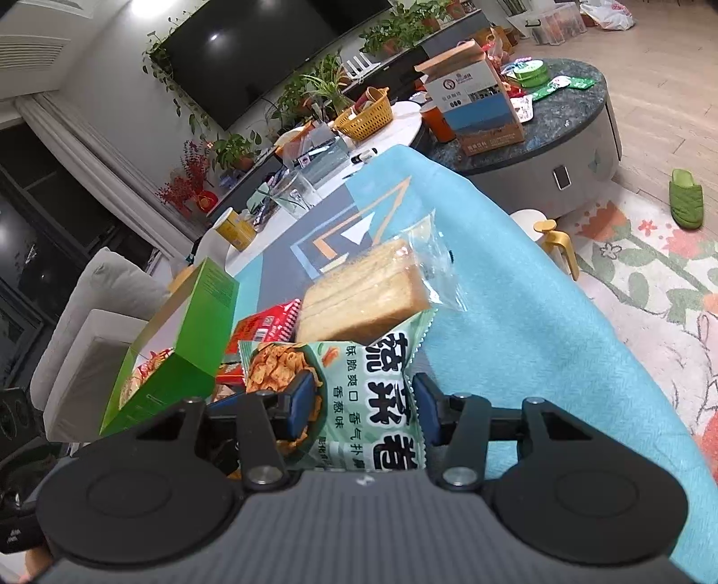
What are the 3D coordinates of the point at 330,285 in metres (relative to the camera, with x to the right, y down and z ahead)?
(-0.026, -0.011, 0.262)

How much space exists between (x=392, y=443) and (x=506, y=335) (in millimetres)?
88

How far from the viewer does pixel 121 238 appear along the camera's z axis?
5.986 feet

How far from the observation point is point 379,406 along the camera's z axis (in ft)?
0.424

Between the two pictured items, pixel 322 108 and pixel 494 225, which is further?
pixel 322 108

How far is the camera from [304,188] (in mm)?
652

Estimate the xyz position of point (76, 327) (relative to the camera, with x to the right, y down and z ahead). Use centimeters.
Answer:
(-62.2, 5.9, 52.5)

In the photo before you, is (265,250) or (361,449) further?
(265,250)

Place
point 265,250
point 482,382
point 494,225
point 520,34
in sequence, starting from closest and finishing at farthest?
point 482,382 < point 494,225 < point 265,250 < point 520,34

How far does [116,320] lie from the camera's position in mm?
529

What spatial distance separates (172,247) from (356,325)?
2.311m

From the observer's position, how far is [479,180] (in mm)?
624

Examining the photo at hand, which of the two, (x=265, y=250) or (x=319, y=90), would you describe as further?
(x=319, y=90)

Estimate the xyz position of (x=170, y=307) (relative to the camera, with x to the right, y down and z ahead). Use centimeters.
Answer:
(-31.5, 1.3, 48.3)

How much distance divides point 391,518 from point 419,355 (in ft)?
0.511

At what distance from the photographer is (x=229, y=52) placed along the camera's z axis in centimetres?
170.4

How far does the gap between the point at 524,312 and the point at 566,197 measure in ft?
2.050

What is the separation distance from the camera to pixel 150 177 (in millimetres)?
2030

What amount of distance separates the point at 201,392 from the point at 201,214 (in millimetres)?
2284

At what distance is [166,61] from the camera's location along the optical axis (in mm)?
1588

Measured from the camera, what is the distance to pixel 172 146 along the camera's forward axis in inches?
77.64

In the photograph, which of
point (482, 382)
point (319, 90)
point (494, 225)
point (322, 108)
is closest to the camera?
point (482, 382)

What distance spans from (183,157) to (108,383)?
2.057 metres
